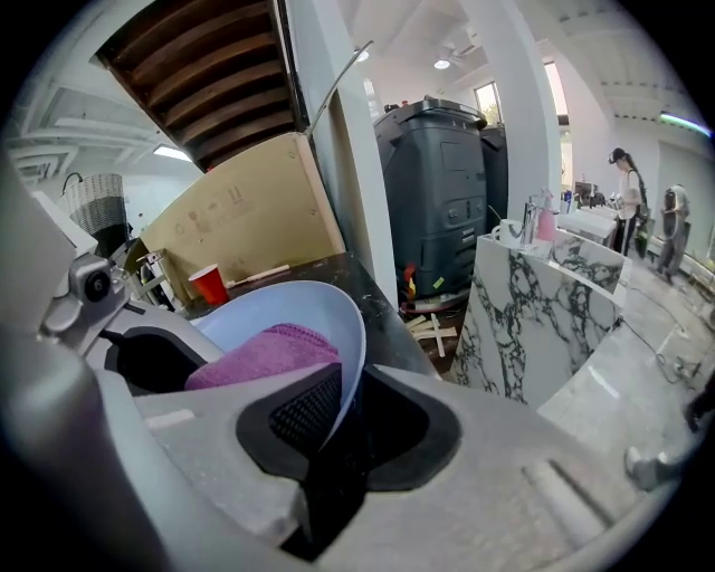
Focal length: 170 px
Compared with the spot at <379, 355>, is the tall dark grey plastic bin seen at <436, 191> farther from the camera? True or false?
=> true
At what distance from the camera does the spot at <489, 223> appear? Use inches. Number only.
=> 32.5
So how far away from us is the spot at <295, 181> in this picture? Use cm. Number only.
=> 30.8
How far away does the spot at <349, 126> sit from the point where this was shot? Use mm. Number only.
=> 450
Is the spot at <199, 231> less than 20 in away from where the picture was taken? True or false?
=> true
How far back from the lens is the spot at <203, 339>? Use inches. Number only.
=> 3.8
